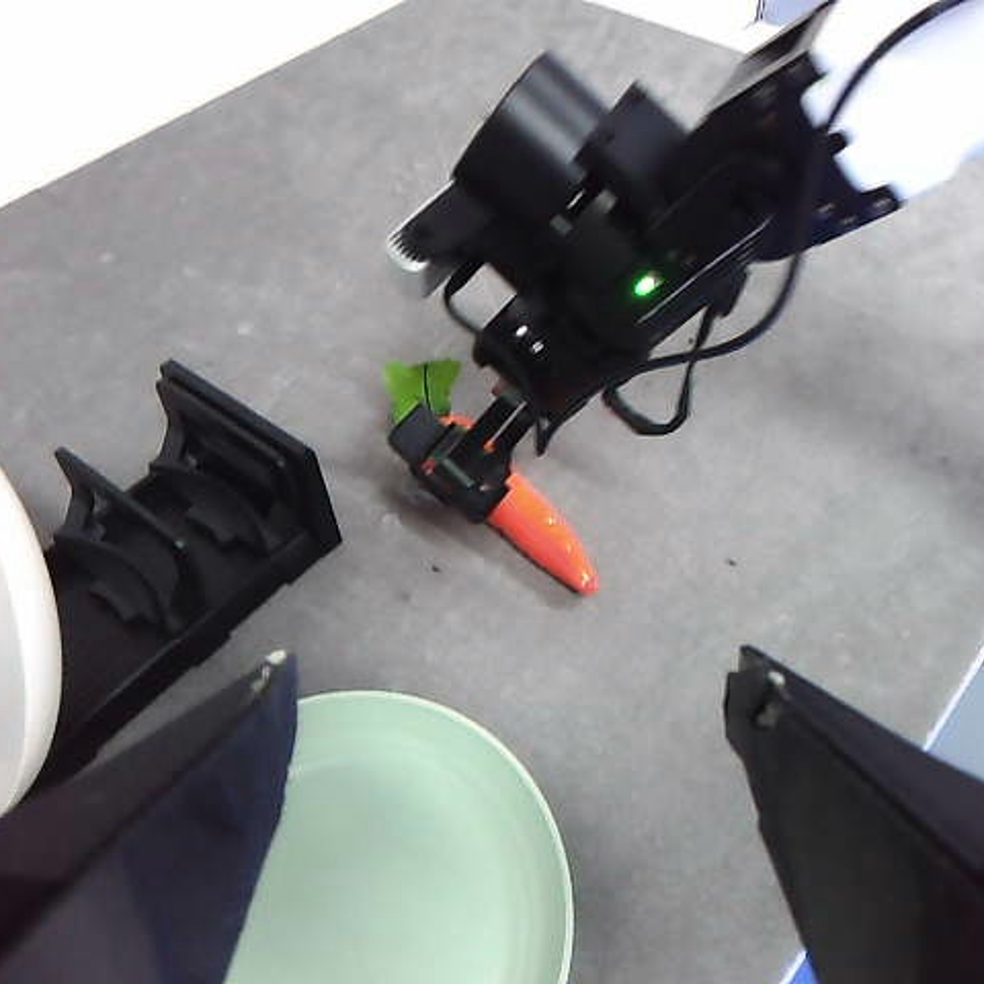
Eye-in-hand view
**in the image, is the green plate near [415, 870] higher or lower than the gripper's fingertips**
lower

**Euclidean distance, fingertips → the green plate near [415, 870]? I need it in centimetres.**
31.8 cm

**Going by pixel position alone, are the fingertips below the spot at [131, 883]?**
no

